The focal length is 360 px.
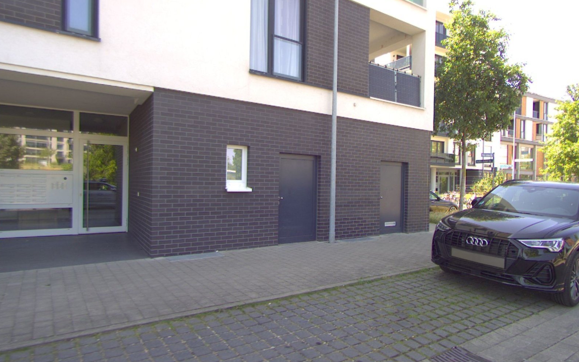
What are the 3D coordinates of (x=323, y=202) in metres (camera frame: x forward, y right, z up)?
(8.81, 0.81, -0.51)

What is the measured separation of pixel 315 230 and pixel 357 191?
1.69 metres

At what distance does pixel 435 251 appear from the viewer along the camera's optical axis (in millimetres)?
5353

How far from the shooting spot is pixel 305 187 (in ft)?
28.5

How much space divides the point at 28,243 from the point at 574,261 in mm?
10459

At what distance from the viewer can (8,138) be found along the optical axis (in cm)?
1119

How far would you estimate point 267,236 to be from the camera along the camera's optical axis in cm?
792

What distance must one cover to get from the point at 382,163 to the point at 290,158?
3.17 meters

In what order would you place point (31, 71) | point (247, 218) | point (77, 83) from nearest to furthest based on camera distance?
point (31, 71) → point (77, 83) → point (247, 218)

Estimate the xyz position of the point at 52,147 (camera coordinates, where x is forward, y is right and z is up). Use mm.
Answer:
(11917, -7954, 1068)

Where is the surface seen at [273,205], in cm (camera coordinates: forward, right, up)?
(800, -37, -53)

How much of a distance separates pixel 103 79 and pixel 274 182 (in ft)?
12.4

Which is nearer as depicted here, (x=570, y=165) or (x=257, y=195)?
(x=257, y=195)

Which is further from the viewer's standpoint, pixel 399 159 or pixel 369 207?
pixel 399 159

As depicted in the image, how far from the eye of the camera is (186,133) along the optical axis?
6839mm

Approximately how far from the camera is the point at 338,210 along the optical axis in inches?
359

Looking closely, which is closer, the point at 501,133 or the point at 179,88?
the point at 179,88

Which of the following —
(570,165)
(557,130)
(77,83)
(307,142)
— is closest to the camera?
(77,83)

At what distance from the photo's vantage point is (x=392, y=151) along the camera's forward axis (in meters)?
10.3

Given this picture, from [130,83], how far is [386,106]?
6.64m

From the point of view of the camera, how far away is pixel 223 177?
24.5 feet

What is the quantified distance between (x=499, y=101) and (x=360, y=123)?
8347mm

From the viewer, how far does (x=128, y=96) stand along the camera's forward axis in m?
7.49
